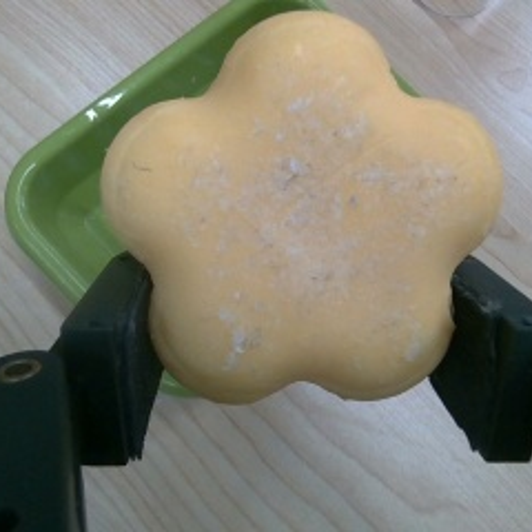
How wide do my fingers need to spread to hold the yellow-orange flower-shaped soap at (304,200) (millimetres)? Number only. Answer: 60
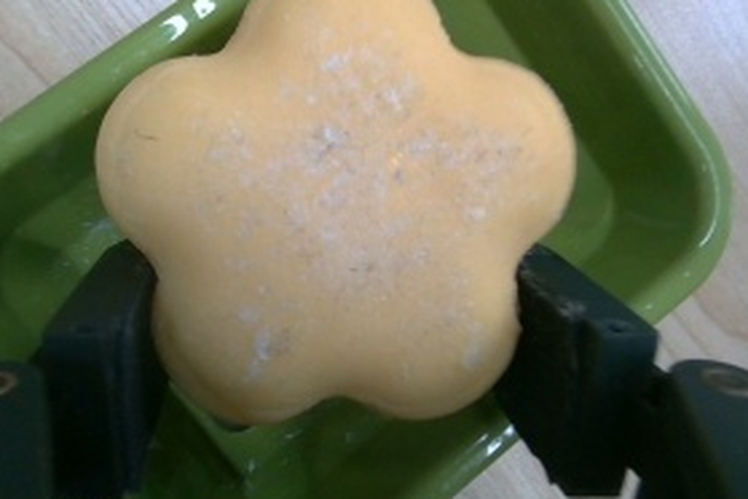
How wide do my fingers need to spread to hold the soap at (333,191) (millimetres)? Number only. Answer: 60
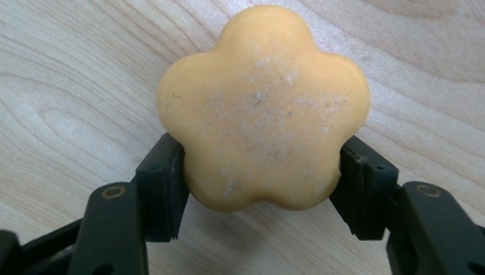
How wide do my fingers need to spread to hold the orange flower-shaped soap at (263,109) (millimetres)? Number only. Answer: 59
